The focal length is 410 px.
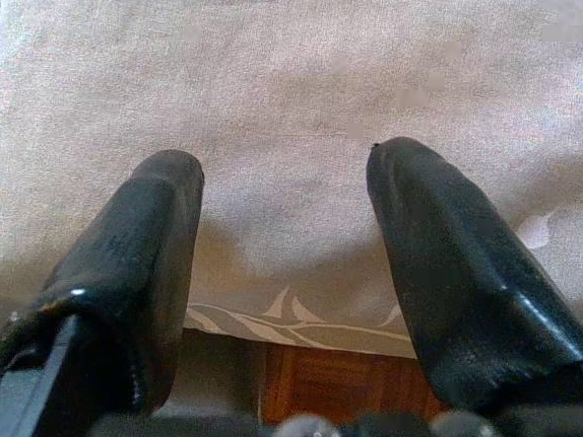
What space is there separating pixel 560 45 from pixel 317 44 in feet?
0.229

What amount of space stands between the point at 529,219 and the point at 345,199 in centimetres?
5.4

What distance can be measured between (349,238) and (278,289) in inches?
1.18

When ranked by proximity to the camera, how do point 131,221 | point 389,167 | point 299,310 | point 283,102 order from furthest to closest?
point 299,310 > point 283,102 > point 389,167 > point 131,221

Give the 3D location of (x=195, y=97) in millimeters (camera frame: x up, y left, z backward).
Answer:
(35, 28, -115)

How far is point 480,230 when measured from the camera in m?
0.063

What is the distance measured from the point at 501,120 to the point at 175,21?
9.7 centimetres

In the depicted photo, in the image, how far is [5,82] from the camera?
0.121 m

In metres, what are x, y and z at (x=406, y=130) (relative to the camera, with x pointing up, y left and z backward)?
(0.025, -0.032, -0.116)

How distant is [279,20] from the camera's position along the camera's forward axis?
0.371 feet

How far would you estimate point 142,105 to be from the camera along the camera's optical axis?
0.117m

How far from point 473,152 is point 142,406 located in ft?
0.337

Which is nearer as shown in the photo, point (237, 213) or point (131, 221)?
point (131, 221)

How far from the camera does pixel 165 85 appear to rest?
0.382 feet

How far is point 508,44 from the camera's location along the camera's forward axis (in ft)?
0.383

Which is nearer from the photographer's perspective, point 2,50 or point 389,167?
point 389,167

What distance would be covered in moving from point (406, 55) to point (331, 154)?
0.034 metres

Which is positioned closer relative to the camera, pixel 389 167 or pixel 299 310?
pixel 389 167

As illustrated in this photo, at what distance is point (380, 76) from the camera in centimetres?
11.3

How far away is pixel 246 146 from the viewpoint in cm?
11.6

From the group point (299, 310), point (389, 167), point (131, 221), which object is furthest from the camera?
point (299, 310)

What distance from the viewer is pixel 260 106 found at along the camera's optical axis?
0.114 meters

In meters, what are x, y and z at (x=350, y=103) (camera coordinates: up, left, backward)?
(0.032, -0.016, -0.115)
